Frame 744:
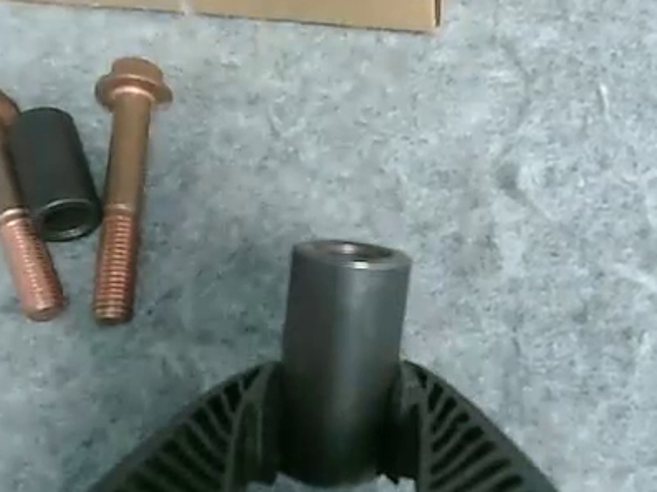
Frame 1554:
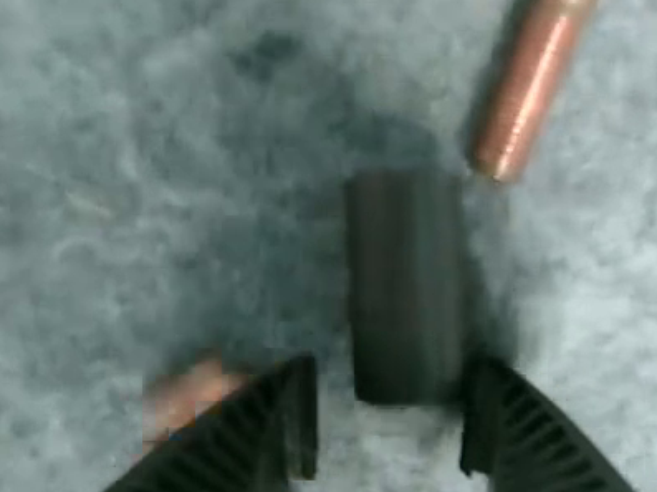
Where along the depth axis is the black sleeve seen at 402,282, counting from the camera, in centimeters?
11.4cm

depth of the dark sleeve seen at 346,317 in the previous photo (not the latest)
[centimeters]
11.2cm

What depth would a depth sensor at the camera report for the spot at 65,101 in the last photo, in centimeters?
12.7cm

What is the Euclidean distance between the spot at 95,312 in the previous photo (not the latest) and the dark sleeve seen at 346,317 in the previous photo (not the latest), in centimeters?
9.8cm

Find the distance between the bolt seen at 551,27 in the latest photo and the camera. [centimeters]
11.5cm

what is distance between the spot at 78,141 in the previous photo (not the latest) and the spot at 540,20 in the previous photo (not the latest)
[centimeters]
13.6cm

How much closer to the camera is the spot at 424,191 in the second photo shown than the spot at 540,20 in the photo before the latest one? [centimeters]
10.4cm

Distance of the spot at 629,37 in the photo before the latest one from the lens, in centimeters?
20.9cm

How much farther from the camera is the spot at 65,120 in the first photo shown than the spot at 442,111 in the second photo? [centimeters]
8.9cm

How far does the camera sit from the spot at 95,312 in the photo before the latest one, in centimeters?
18.9cm

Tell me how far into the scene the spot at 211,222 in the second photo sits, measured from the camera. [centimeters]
12.6cm

